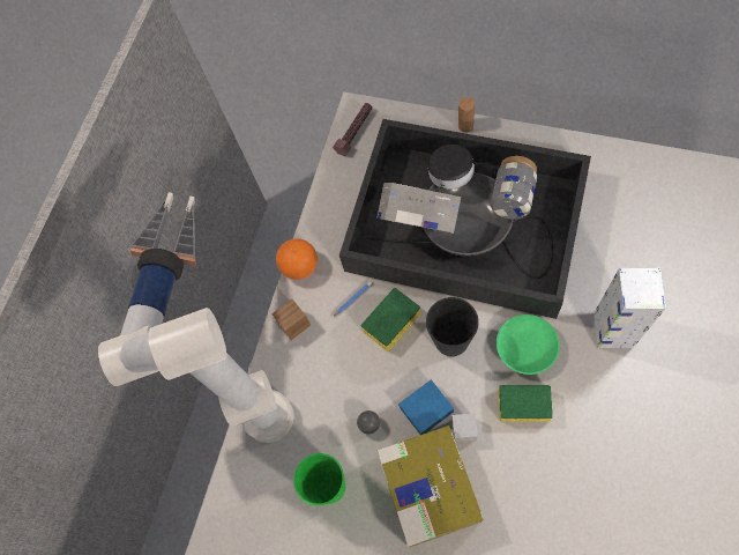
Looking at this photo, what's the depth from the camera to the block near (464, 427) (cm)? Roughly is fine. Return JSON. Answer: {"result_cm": 118}
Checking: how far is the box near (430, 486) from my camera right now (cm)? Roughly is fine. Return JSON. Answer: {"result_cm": 112}
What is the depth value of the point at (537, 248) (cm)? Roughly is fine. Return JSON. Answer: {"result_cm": 133}
